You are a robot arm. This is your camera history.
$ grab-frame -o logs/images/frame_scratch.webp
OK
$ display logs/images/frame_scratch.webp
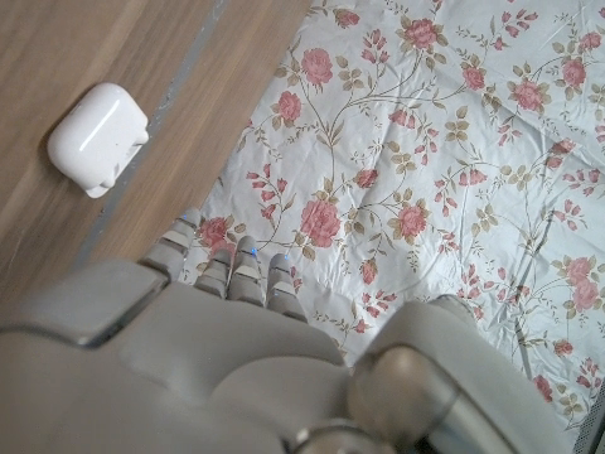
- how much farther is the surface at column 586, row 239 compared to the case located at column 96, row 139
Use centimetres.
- around 47 cm
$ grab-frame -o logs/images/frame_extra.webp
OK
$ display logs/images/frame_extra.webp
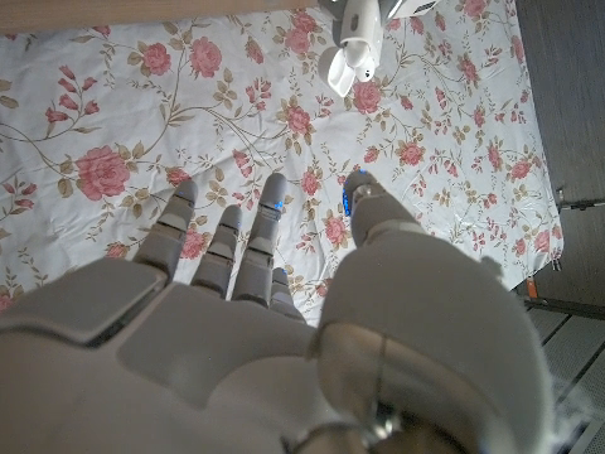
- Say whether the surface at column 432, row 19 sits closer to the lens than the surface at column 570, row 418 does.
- yes
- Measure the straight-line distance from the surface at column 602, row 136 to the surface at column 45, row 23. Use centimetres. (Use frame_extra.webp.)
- around 202 cm
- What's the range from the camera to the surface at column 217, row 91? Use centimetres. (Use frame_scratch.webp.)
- around 32 cm
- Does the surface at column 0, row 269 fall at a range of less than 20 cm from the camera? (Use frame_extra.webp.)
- no
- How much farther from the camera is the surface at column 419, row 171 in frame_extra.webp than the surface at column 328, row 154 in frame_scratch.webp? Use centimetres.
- 21 cm
